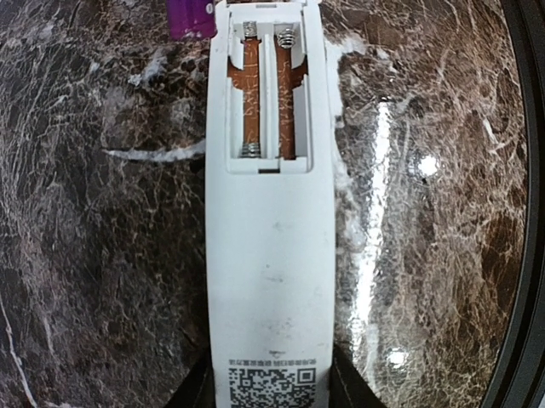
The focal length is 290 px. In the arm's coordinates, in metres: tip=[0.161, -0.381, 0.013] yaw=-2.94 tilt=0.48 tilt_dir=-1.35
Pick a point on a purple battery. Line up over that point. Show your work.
Purple battery: at (190, 16)
Spot straight below the gripper: (272, 359)
Gap right in the image ≈ -0.014 m
Gap up in the image ≈ 0.087 m
Image right, in the arm's axes = (cos(yaw), sin(yaw)) = (cos(-2.94), sin(-2.94)) = (-0.980, -0.200)
Image up, in the arm's axes = (-sin(yaw), cos(yaw)) = (0.200, -0.980)
Move = gap right × image right + gap up × image up = -0.014 × (-0.980, -0.200) + 0.087 × (0.200, -0.980) = (0.031, -0.082) m
Goal = tip + move = (0.161, -0.381) + (0.031, -0.082) = (0.192, -0.463) m
Length of the move = √(0.031² + (-0.082)²) = 0.088 m
Lined up before moving (within 0.02 m)? 0.088 ≥ 0.02, so no
